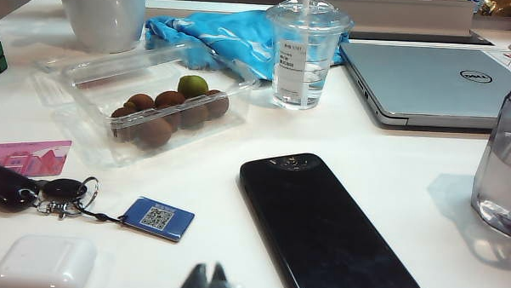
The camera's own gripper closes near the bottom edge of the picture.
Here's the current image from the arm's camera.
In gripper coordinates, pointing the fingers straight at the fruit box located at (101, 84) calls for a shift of 175 millimetres to the left and 111 millimetres down.
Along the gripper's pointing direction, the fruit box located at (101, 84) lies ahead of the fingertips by 380 millimetres.
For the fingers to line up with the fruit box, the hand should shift 175 millimetres to the left.
